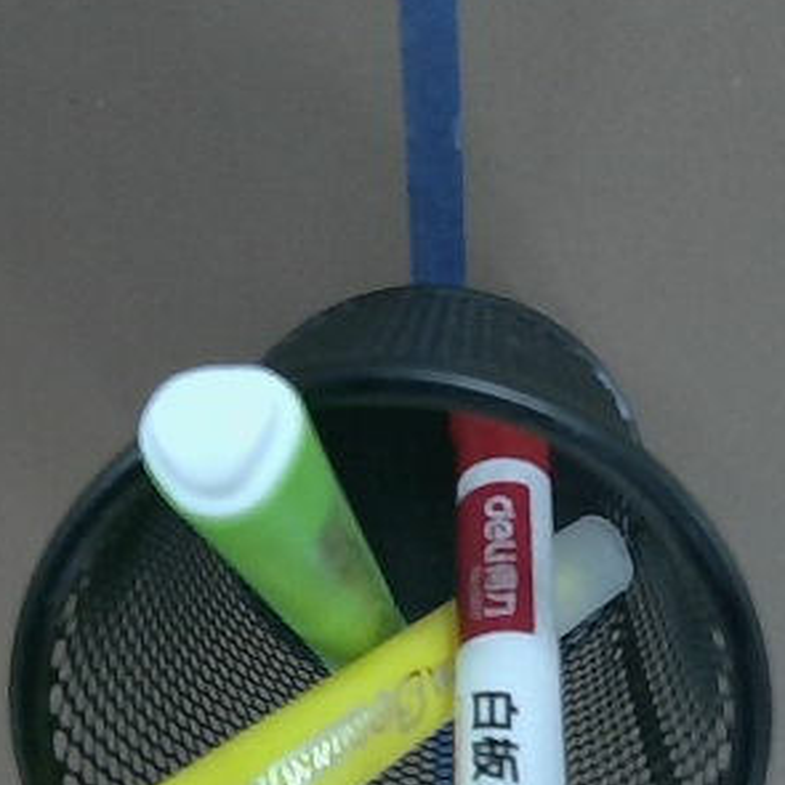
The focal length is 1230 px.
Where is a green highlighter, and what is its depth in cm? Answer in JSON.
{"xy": [230, 445], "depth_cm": 10.8}
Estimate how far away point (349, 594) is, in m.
0.148
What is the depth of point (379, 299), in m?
0.209
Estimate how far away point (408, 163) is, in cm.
21.4
